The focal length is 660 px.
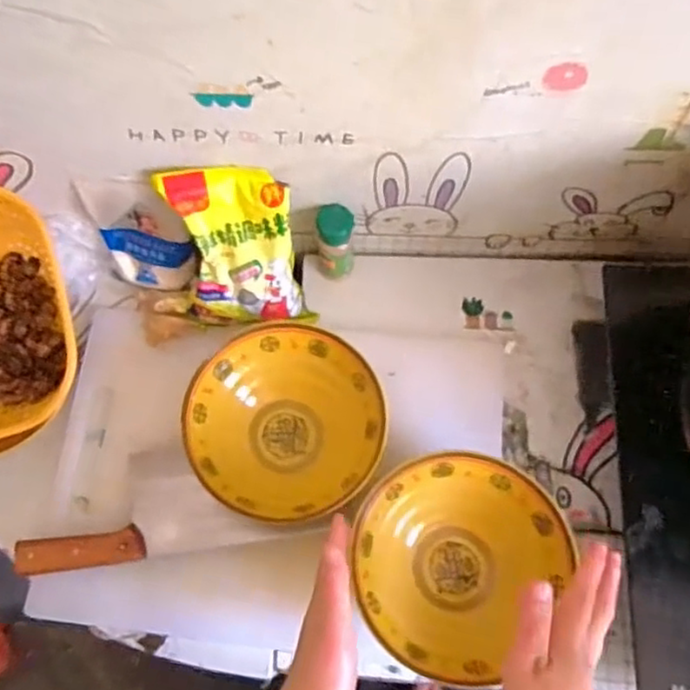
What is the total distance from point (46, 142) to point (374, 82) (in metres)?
0.311

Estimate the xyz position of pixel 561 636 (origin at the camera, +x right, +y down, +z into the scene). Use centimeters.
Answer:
(13.5, 18.4, 42.5)

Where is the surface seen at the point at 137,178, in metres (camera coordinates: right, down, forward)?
(-0.203, -0.162, 0.627)

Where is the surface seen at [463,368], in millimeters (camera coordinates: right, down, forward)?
(120, 24, 693)

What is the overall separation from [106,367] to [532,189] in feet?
1.553

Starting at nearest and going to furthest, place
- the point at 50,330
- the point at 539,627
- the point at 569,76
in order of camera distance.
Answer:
the point at 539,627 → the point at 569,76 → the point at 50,330

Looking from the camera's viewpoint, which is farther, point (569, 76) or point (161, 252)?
point (161, 252)

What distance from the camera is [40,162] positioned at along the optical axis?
0.620m

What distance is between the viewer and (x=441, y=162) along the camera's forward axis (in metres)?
0.594

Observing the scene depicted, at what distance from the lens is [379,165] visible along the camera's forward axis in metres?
0.599

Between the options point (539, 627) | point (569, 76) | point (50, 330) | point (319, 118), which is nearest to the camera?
point (539, 627)

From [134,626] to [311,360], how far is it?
0.325m

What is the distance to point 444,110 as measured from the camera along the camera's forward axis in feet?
1.741

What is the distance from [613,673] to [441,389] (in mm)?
299

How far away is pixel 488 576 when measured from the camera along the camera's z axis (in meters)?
0.610

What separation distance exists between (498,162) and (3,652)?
1240mm

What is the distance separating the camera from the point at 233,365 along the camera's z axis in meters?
0.638

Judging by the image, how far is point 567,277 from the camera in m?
0.744

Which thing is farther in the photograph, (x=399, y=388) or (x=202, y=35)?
(x=399, y=388)

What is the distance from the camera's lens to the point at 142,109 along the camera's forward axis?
535mm

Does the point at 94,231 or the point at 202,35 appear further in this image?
the point at 94,231

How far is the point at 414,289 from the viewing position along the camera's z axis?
0.744 meters

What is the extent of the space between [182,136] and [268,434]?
0.294 m
